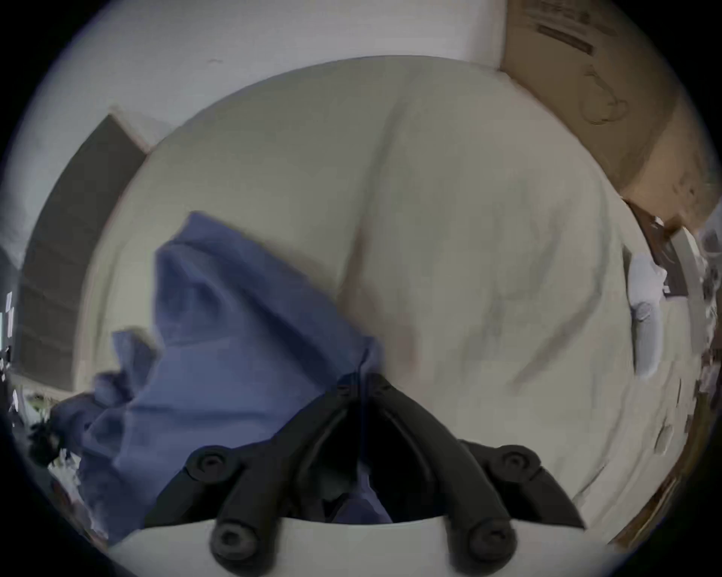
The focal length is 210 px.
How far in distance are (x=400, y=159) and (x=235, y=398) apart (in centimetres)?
24.5

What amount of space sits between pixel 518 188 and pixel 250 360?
266 millimetres

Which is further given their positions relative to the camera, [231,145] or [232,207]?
[231,145]

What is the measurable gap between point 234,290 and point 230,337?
0.038 meters

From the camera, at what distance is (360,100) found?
0.232 metres

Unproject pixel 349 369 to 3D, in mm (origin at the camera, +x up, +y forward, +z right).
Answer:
(-48, 122, -7)

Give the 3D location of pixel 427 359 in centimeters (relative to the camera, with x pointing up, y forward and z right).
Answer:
(-4.1, 11.8, 3.9)

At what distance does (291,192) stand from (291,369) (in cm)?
15.0

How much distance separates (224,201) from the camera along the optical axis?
0.191 metres

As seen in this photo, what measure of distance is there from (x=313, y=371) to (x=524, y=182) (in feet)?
0.803

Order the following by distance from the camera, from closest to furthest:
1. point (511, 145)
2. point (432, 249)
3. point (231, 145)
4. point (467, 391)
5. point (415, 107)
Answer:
point (467, 391), point (432, 249), point (511, 145), point (415, 107), point (231, 145)

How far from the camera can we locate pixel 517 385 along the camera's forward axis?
4.02 inches

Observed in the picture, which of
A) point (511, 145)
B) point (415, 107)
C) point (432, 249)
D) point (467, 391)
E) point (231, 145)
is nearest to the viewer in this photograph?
point (467, 391)

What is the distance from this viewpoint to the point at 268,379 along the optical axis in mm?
129

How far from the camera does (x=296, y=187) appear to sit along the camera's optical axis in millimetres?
177

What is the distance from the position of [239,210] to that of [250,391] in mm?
165

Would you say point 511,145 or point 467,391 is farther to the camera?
point 511,145

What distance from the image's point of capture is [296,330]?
13.4 cm

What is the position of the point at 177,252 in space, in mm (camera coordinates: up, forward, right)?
(39, 169, -193)

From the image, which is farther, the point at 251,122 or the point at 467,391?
the point at 251,122

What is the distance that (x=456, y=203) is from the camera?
14.9cm

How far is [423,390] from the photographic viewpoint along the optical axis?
11.2 centimetres

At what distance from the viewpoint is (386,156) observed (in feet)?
0.577
